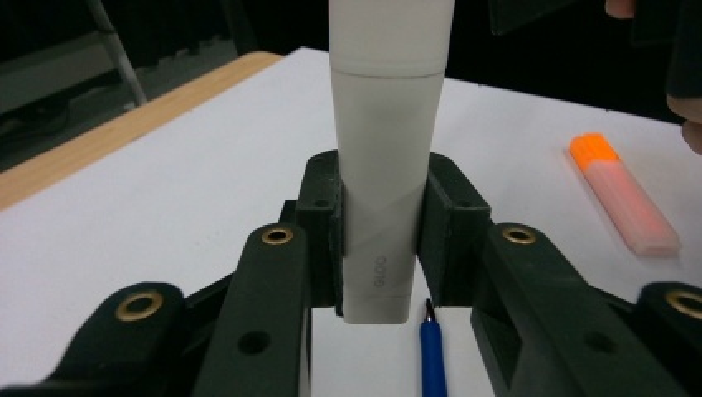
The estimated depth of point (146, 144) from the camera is 13 inches.
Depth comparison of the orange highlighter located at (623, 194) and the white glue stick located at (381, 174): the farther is the orange highlighter.
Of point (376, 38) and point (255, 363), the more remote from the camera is point (376, 38).
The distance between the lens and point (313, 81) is 17 inches.
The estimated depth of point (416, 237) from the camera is 4 inches.
